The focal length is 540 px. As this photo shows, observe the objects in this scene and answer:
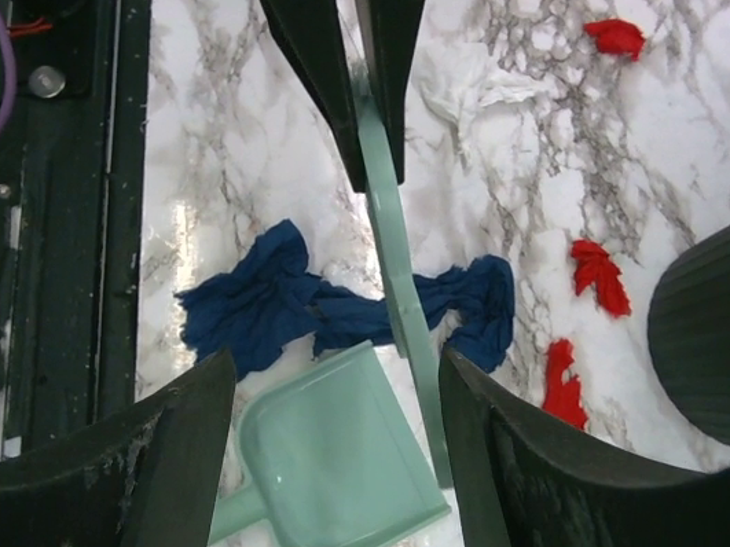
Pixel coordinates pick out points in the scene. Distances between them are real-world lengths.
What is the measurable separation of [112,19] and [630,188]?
0.49 meters

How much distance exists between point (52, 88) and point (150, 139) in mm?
94

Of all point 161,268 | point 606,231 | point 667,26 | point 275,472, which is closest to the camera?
point 275,472

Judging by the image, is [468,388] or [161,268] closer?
[468,388]

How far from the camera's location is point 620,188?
48.0 cm

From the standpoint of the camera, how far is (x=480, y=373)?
0.13m

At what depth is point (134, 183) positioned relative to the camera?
45.3 centimetres

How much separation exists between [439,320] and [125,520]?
0.36m

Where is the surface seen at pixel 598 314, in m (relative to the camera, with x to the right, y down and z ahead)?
(0.195, 0.034, 0.450)

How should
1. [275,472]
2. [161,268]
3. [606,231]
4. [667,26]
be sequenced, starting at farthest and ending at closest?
[667,26], [606,231], [161,268], [275,472]

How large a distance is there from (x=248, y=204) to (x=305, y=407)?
0.17 metres

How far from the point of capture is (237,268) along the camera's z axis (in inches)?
16.02

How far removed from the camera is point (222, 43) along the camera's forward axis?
0.49m

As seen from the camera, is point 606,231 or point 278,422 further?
point 606,231

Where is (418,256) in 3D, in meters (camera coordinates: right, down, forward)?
(0.044, -0.014, 0.452)

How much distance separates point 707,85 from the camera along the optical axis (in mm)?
513

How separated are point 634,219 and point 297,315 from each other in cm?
30.5

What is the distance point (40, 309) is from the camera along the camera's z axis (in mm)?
420

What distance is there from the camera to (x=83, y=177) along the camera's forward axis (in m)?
0.45

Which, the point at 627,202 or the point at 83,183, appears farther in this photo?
the point at 627,202

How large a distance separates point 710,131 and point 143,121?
50.9 cm

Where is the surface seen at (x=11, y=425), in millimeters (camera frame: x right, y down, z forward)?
(-267, 115, 396)

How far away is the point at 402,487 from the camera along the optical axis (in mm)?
404
